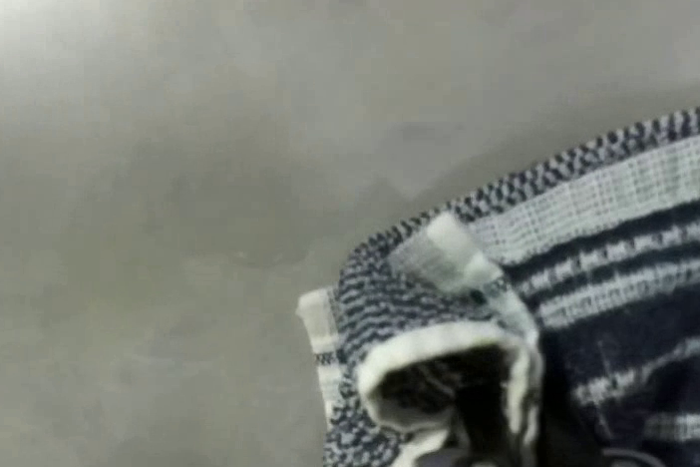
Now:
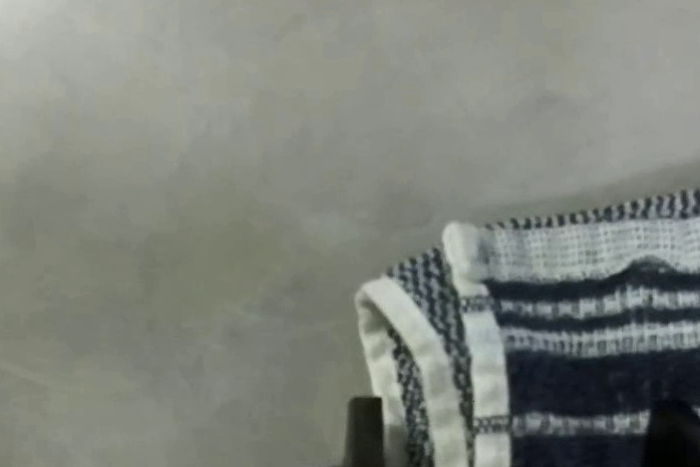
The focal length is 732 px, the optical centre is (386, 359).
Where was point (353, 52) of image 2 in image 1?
[221, 101]
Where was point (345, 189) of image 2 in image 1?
[222, 232]
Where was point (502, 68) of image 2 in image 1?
[364, 105]
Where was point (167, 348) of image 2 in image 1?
[68, 391]
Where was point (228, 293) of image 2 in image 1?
[120, 337]
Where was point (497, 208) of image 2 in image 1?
[367, 241]
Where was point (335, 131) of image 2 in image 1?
[209, 178]
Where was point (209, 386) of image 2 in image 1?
[109, 425]
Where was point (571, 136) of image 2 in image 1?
[437, 165]
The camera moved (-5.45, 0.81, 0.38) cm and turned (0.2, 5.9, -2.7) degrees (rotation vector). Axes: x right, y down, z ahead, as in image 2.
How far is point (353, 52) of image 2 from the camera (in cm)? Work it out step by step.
In image 1: (221, 101)
Lens distortion: small
With the camera's turn undone = (221, 101) rotated by (-0.2, -5.9, 2.7) degrees = (153, 87)
Parallax in x = 153 - 353 = -200 px
Pixels from centre = 153 - 386 = -233 px
Depth = (focal length · move right - pixels from centre · move ahead) / parallax = (732 · (-5.45) - (-233) · 0.38) / (-200) = (-3989.4 - (-88.54)) / (-200) = -3900.86 / (-200) = 19.5 cm
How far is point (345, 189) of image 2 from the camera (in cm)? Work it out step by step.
In image 1: (222, 232)
Lens distortion: small
With the camera's turn undone = (222, 232) rotated by (-0.2, -5.9, 2.7) degrees = (147, 221)
Parallax in x = 147 - 345 = -198 px
Pixels from centre = 147 - 386 = -239 px
Depth = (focal length · move right - pixels from centre · move ahead) / parallax = (732 · (-5.45) - (-239) · 0.38) / (-198) = (-3989.4 - (-90.82)) / (-198) = -3898.58 / (-198) = 19.7 cm
